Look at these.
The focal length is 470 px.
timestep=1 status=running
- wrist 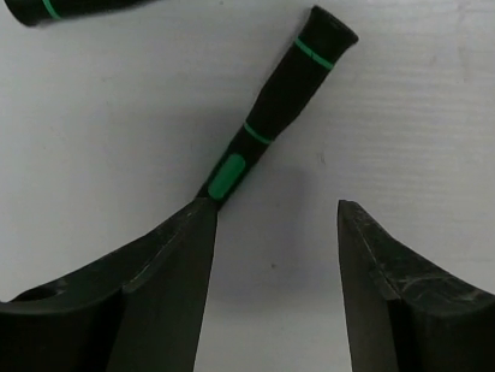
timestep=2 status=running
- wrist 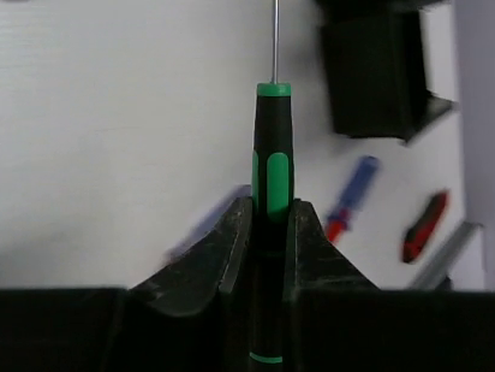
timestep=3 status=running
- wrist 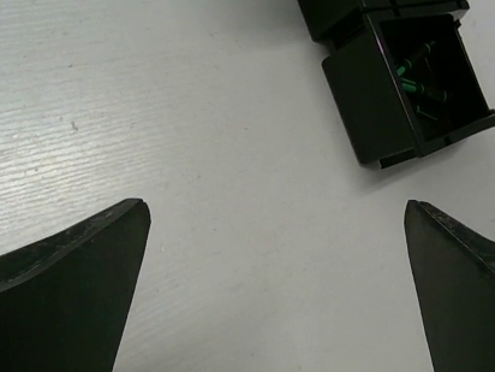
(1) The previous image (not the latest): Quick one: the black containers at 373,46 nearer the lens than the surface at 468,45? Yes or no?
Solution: yes
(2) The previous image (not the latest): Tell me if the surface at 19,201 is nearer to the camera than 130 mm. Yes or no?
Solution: no
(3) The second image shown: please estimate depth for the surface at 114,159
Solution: 274 mm
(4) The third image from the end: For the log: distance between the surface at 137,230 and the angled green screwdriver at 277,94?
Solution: 85 mm
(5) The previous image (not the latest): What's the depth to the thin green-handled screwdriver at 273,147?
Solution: 137 mm
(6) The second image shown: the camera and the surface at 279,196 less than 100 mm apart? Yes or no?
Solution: no
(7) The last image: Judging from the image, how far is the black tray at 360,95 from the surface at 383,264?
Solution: 149 mm
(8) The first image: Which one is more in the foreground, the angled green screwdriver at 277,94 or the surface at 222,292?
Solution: the angled green screwdriver at 277,94
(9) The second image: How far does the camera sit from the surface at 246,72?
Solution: 352 mm
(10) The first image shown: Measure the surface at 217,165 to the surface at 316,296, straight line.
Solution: 75 mm
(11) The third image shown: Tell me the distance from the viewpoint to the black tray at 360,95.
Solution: 383 mm
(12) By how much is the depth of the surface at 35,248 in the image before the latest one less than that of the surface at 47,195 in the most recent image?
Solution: 55 mm
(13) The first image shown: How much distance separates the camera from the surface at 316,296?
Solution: 209 mm
